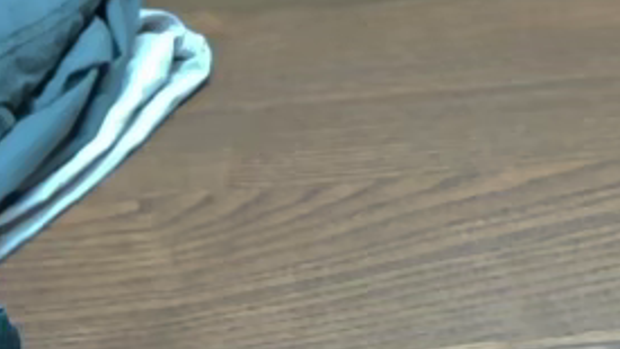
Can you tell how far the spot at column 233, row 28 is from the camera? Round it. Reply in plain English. Looking through the camera, the spot at column 233, row 28 is about 58 cm away.
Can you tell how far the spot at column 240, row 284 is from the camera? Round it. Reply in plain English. Looking through the camera, the spot at column 240, row 284 is about 35 cm away.
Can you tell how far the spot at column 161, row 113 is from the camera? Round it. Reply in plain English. Looking through the camera, the spot at column 161, row 113 is about 47 cm away.
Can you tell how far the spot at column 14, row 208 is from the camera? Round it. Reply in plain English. Looking through the camera, the spot at column 14, row 208 is about 37 cm away.
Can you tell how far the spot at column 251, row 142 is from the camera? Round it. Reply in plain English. Looking through the camera, the spot at column 251, row 142 is about 45 cm away.
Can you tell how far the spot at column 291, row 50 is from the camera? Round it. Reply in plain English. Looking through the camera, the spot at column 291, row 50 is about 54 cm away.
